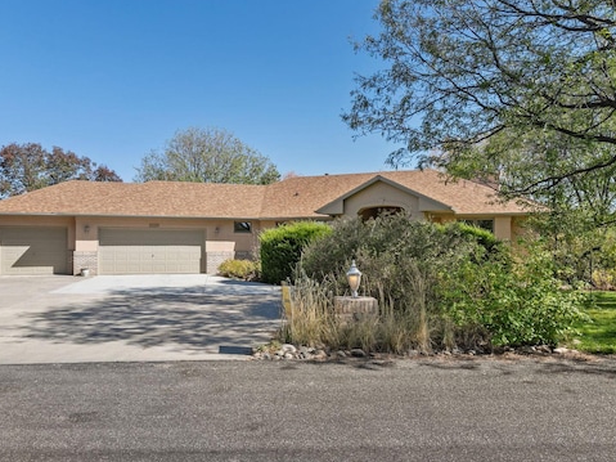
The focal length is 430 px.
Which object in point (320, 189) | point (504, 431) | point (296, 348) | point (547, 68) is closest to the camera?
point (504, 431)

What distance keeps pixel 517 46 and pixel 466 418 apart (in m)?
8.15

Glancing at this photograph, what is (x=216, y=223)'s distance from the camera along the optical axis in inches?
917

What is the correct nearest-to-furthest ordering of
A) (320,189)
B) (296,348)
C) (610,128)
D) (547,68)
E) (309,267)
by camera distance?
1. (296,348)
2. (547,68)
3. (309,267)
4. (610,128)
5. (320,189)

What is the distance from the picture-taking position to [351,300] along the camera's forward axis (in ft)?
23.9

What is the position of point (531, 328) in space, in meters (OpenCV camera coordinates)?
(3.37, 1.50, 6.83)

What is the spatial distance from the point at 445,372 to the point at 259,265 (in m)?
13.9

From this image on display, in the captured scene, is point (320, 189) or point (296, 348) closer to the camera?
point (296, 348)

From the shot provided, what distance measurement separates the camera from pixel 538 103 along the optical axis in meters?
9.12

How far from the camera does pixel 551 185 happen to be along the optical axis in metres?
12.5

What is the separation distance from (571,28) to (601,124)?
2969 mm

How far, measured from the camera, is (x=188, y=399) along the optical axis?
177 inches

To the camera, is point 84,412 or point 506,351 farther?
point 506,351

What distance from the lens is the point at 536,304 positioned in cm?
692

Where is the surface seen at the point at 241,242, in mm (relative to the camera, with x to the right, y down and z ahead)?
(-3811, 667, 23956)

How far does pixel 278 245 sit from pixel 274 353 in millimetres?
10439

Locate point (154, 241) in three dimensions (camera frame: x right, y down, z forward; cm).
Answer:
(-821, 56, 2229)

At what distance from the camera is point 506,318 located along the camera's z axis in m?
6.89

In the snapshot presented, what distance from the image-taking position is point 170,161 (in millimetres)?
39782

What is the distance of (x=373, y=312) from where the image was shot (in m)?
7.17

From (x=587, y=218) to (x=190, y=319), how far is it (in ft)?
37.5

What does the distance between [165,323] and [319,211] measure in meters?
11.9

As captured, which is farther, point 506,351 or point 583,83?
point 583,83
